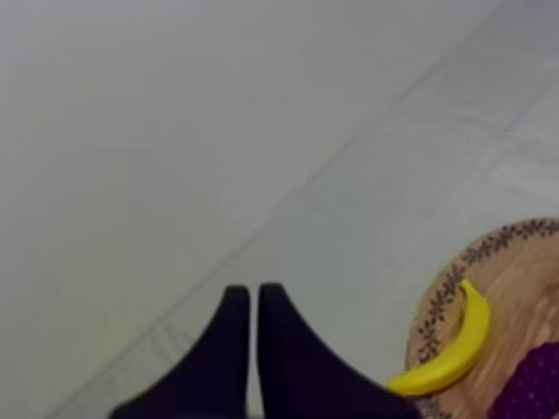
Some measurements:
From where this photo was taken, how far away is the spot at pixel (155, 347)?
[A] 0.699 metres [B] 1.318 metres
A
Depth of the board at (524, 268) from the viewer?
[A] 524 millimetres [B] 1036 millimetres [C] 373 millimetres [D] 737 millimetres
A
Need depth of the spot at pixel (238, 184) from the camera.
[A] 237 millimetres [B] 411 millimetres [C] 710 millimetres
C
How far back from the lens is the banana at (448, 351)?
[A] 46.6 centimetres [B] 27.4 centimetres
A
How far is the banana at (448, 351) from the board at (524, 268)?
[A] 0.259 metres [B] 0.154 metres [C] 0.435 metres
B
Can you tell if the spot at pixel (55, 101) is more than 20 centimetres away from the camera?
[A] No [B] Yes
B
